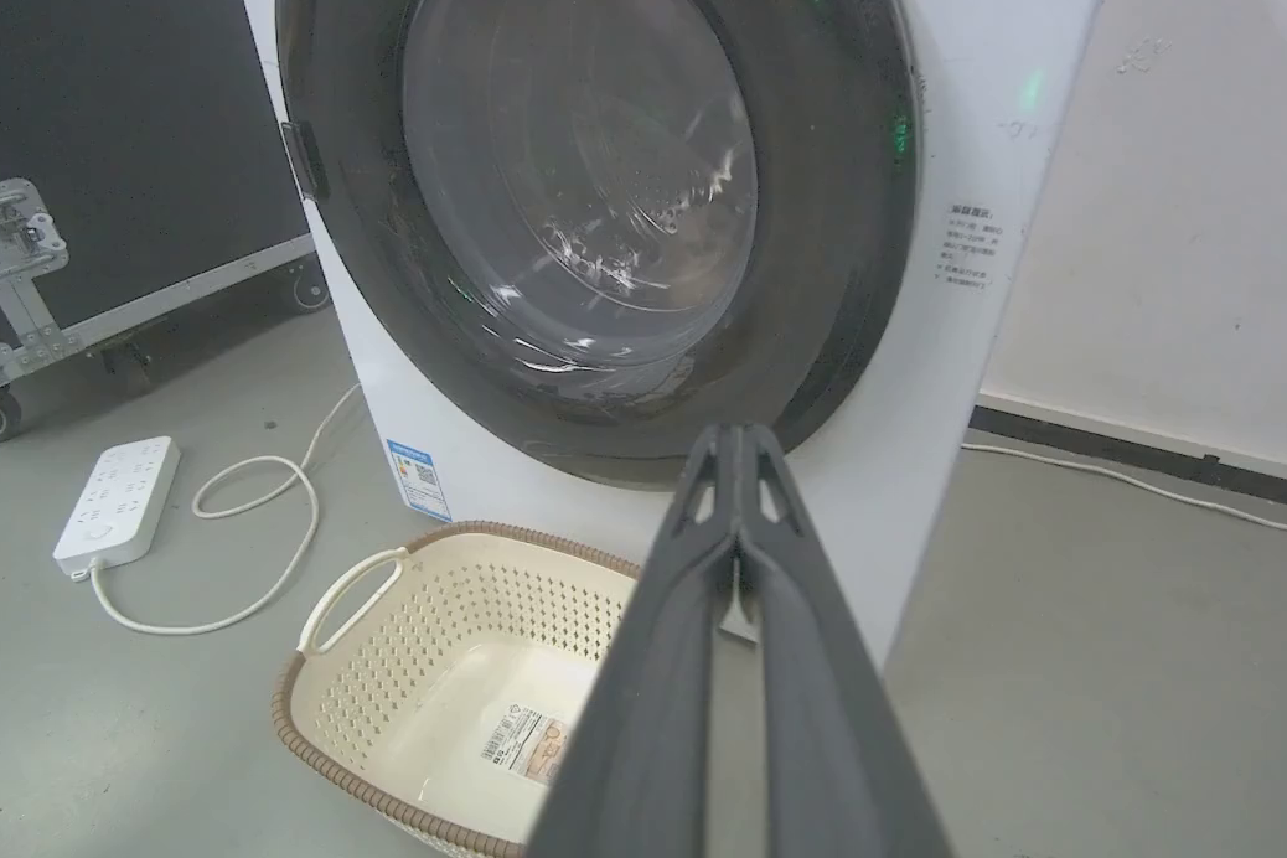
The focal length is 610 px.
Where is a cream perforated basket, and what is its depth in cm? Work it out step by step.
Location: (342, 661)
Opposite edges: (380, 812), (503, 526)
Size in the image = √((503 − 380)² + (812 − 526)²) = 311 px
Real size ≈ 25.2 cm
Depth = focal length × real size / size in the image = 610 × 25.2 / 311 = 49.4 cm
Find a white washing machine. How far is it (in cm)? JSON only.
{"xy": [924, 399], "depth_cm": 41.1}
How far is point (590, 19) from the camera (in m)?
0.395
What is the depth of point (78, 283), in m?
0.858
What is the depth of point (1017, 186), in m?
0.323
